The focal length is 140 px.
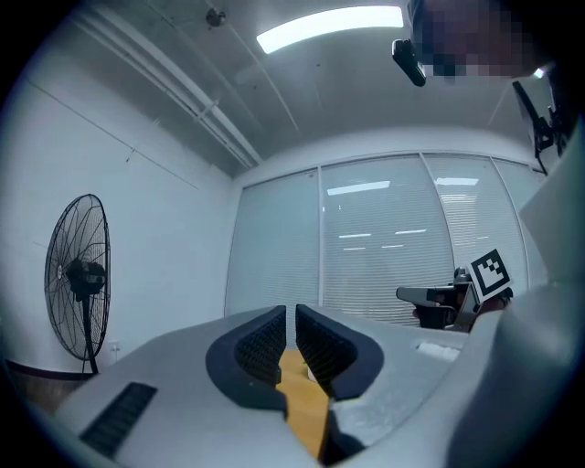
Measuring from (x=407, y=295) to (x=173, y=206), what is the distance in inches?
72.53

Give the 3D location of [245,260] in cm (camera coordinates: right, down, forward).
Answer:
(-52.9, 29.8, 148.6)

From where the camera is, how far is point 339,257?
111.0 cm

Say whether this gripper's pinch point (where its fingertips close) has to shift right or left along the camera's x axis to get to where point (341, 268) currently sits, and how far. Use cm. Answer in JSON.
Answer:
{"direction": "right", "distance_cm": 39.1}

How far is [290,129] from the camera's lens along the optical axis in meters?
1.909

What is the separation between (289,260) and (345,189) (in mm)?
871

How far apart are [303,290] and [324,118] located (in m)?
2.350

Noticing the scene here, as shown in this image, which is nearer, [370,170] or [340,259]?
[340,259]

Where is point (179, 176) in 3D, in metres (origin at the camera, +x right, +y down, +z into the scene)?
(-1.321, -0.675, 1.280)

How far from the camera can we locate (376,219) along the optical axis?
1071 mm

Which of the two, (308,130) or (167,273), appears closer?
(167,273)

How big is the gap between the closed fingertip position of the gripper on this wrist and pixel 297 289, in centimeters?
114.1

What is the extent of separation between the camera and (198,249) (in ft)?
4.593

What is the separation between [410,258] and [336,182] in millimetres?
970

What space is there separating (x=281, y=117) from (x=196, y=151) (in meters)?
1.448

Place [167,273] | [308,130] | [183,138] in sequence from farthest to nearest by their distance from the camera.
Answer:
[308,130] → [183,138] → [167,273]

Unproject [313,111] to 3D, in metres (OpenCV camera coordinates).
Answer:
(0.331, -1.995, 1.797)

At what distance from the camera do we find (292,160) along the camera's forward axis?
1647 mm

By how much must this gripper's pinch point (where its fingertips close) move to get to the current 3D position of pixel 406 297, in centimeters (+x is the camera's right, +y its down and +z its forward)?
(18.2, 5.3, 7.1)

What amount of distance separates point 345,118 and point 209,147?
203.0 centimetres

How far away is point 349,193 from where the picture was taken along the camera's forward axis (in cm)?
123.6

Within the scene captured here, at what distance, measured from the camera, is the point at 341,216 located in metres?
1.208

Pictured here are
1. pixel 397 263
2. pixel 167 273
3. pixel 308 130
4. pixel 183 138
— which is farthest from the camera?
pixel 308 130

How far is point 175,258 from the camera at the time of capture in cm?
114.2

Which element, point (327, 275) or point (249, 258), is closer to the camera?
point (327, 275)

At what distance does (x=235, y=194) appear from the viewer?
1904 mm

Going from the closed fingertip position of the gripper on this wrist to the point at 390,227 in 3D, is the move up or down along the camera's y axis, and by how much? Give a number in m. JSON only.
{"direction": "up", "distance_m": 0.114}
